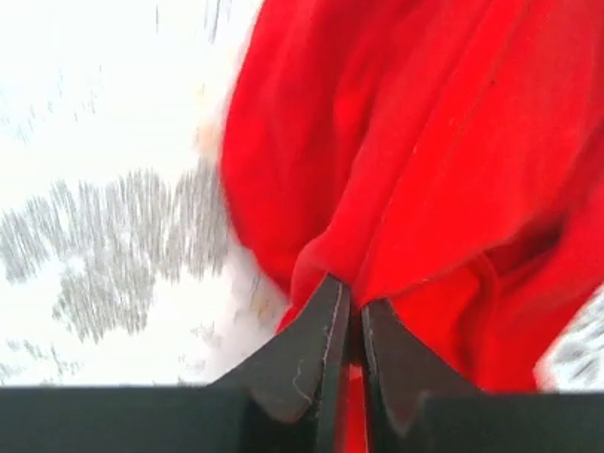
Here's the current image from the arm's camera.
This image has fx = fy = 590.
Q: Is it the surface at column 281, row 377 or the surface at column 66, row 113 that's closer to the camera? Reply in plain English.
A: I'd say the surface at column 281, row 377.
Q: Give the depth of the surface at column 415, row 265 relative to the camera. Measure in centimeters. Reply in plain English.
A: Maybe 13.3 centimetres.
Q: How much larger is the depth of the surface at column 195, row 328 than that of the surface at column 430, row 253? Measure in centimeters. Reply in plain English.
A: About 17.9 centimetres.
